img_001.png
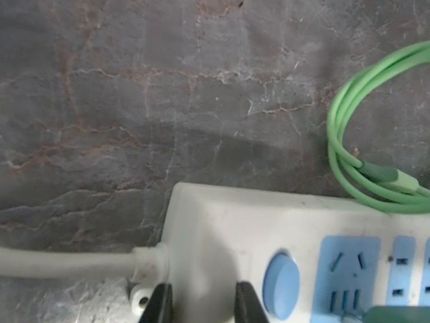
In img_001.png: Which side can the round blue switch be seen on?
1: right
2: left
1
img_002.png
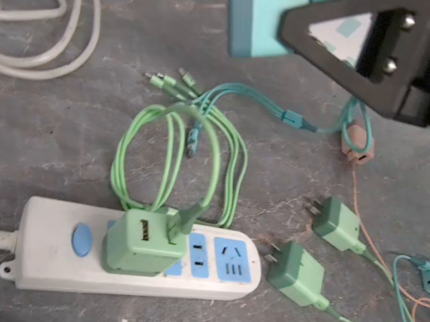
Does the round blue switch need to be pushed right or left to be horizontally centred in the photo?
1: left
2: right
2
